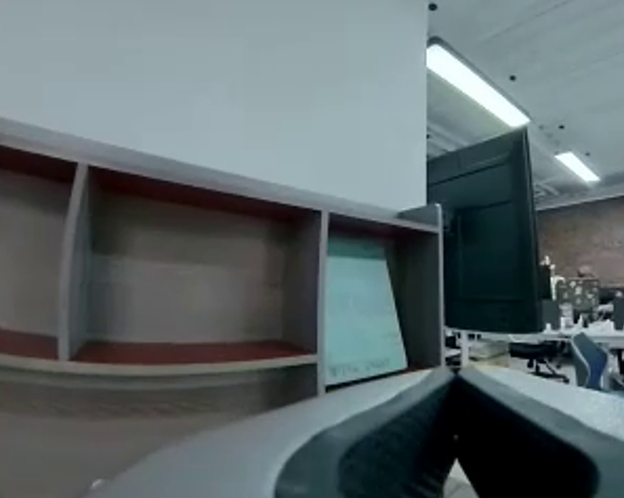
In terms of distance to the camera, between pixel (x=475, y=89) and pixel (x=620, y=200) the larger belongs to pixel (x=620, y=200).
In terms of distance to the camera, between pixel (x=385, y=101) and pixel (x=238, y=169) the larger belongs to pixel (x=385, y=101).
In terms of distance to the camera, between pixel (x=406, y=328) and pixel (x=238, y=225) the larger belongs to pixel (x=406, y=328).
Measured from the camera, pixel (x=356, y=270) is 59.2 cm away.
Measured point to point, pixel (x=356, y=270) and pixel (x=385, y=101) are 42.6 cm apart.
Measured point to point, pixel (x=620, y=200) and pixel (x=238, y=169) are 516.2 cm apart.
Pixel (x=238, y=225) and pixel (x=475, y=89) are 189.9 cm apart.
